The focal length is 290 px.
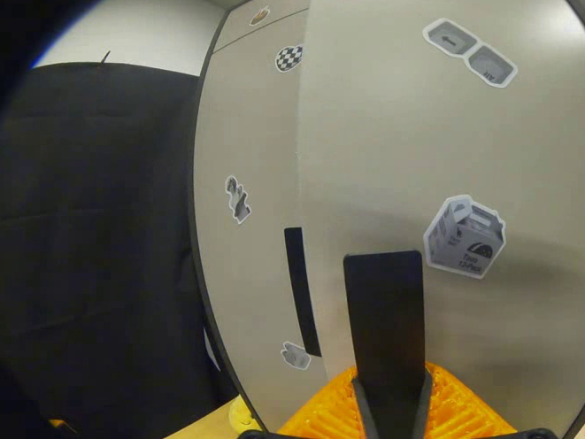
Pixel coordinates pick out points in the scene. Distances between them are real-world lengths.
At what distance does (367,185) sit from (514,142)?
3.29 inches

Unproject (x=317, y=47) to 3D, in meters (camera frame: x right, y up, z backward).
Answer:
(0.004, 0.129, -0.158)

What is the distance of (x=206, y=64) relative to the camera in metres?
0.200

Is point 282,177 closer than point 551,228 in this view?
No

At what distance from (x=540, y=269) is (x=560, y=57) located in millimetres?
149

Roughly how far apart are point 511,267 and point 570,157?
77mm

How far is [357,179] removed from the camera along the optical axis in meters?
0.147

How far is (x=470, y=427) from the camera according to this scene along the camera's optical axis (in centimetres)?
5.5

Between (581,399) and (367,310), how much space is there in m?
0.177

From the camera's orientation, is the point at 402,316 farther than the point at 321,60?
No

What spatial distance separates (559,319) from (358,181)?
0.145 metres

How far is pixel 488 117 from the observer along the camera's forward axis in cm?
11.3

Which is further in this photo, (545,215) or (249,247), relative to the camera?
(249,247)

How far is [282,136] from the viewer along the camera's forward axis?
164 millimetres

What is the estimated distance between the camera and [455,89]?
0.121 metres

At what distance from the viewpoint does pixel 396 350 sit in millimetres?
100

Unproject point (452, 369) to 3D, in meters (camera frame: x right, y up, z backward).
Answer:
(0.085, -0.099, -0.122)

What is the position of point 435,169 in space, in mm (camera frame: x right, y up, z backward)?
(71, 31, -129)

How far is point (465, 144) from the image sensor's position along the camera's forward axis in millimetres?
121

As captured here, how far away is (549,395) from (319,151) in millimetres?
227

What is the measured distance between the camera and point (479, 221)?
0.386ft
